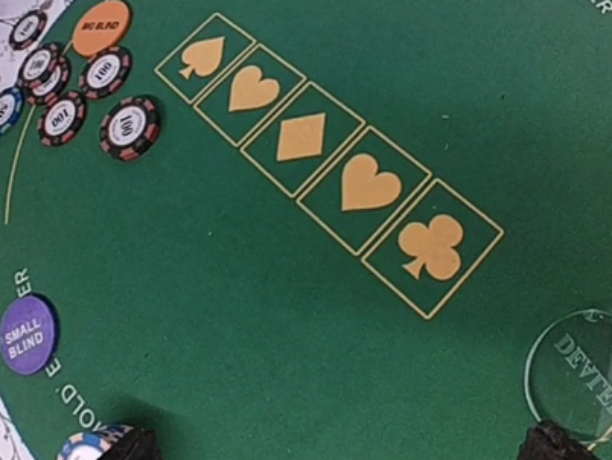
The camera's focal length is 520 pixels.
Picture a shutter sliding down over the image from the top. Which gets covered first: the purple button seen at <29, 331> or the orange BIG BLIND button seen at <99, 29>? Answer: the orange BIG BLIND button
If only the left half of the picture were blacked out, would the purple button seen at <29, 331> be mostly blacked out too? Answer: yes
